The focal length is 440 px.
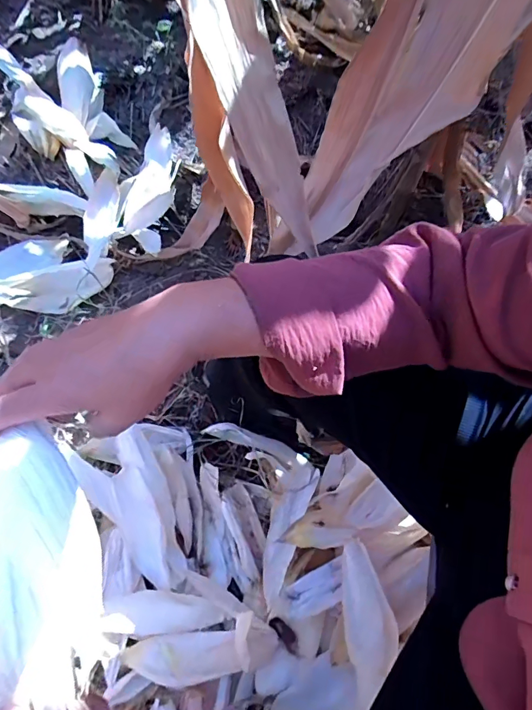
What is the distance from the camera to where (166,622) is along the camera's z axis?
638mm

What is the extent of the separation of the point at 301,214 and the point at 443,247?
0.172m

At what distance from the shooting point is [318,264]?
1.040 ft

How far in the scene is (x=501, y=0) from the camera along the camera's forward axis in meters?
0.357

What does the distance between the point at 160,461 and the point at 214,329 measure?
1.644ft

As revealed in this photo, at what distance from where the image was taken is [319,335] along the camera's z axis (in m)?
0.294

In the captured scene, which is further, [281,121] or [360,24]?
[360,24]

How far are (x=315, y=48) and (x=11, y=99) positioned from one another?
0.650m

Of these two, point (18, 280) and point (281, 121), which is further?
point (18, 280)

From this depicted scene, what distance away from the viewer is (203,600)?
66.3cm

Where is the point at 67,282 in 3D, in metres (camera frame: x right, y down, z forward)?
(-0.364, -0.134, 0.814)

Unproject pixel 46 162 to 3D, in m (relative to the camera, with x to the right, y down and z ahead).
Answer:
(-0.448, -0.394, 0.902)

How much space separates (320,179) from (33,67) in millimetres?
807

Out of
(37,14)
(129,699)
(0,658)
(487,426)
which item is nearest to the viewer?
(0,658)

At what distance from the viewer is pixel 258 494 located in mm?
727

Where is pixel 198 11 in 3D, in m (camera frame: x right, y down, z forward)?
(-0.046, -0.237, 0.298)

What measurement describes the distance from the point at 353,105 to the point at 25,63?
0.841 meters

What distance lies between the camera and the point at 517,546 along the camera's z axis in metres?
0.272

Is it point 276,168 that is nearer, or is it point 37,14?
point 276,168

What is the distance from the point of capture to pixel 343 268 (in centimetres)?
31.3

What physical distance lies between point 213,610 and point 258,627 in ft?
0.230

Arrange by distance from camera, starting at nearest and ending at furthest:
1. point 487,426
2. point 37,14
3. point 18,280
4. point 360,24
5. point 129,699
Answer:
point 487,426 < point 129,699 < point 18,280 < point 360,24 < point 37,14

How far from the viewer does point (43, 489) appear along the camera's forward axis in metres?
0.276
